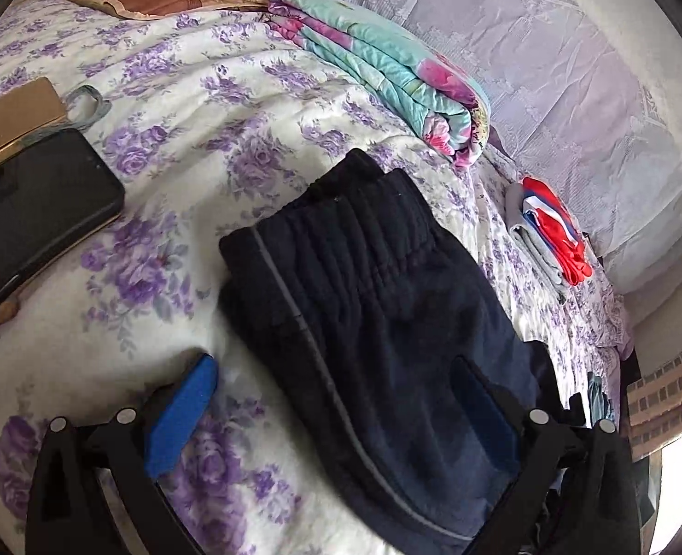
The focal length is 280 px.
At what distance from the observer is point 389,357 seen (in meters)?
0.11

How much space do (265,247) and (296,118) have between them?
165 mm

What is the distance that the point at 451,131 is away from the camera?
0.36 m

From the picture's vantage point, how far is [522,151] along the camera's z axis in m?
0.63

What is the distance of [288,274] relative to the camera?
0.10 metres

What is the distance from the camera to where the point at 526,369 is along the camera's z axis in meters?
0.22

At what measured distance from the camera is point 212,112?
0.518 feet

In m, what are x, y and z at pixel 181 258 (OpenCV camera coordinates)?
(-0.063, -0.007, 0.100)

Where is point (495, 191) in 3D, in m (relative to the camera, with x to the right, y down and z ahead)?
(0.330, -0.182, 0.520)

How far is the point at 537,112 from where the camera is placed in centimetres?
54.1

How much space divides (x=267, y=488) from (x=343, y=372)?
54 mm

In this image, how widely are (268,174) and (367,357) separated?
0.384 ft

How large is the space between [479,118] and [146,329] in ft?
1.44

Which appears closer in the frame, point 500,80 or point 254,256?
point 254,256

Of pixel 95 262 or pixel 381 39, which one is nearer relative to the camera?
pixel 95 262

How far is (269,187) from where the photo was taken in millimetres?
152

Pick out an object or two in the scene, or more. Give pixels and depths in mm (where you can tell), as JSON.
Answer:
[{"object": "folded floral quilt", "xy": [382, 68], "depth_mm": 337}, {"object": "black phone", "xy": [37, 202]}, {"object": "navy pants", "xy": [373, 322], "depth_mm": 114}, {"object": "floral bedspread", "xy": [175, 115], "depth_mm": 140}]

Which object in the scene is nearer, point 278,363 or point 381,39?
point 278,363
